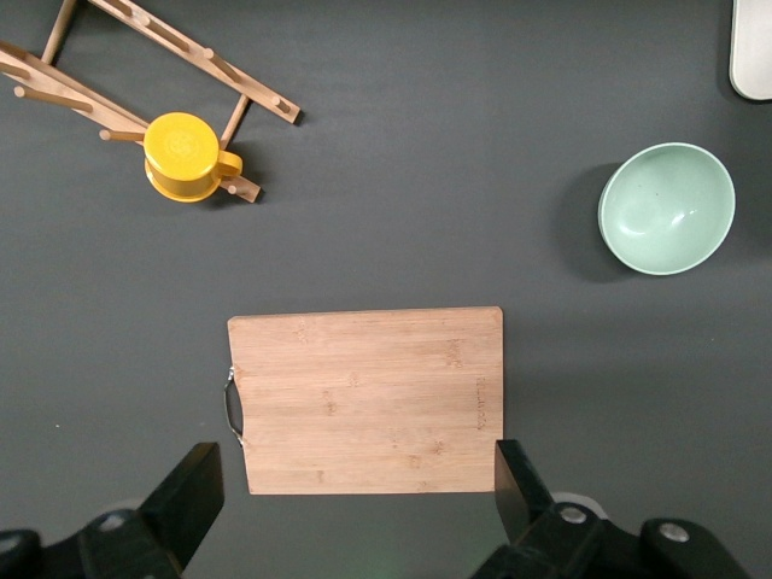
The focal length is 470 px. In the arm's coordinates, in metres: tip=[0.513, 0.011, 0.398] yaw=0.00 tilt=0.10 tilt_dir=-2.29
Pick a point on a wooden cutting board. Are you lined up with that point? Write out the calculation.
Wooden cutting board: at (367, 399)
Going straight down, the gripper lands at: (402, 291)
Gap right in the image ≈ -0.047 m
Gap up in the image ≈ -0.133 m
Image right, in the arm's axes = (cos(yaw), sin(yaw)) = (cos(0.00), sin(0.00)) = (1.000, 0.000)
Image up, in the arm's axes = (-sin(yaw), cos(yaw)) = (0.000, 1.000)
Move = gap right × image right + gap up × image up = -0.047 × (1.000, 0.000) + (-0.133) × (0.000, 1.000) = (-0.047, -0.133) m
New position = tip + move = (0.513, 0.011) + (-0.047, -0.133) = (0.466, -0.122) m
Length of the move = √((-0.047)² + (-0.133)²) = 0.141 m
Lined up (within 0.02 m)? 0.141 ≥ 0.02, so no
